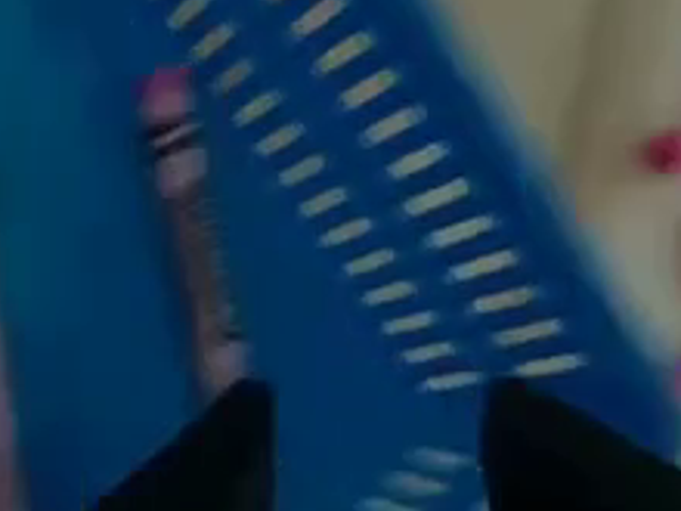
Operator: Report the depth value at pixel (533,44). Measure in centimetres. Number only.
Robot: 23.5
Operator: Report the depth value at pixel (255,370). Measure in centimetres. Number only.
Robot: 18.5
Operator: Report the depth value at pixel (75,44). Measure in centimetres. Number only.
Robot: 17.7
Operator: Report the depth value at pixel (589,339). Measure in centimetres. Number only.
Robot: 16.4
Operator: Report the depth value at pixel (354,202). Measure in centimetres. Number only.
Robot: 18.0
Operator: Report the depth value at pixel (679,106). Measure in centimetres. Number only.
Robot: 25.6
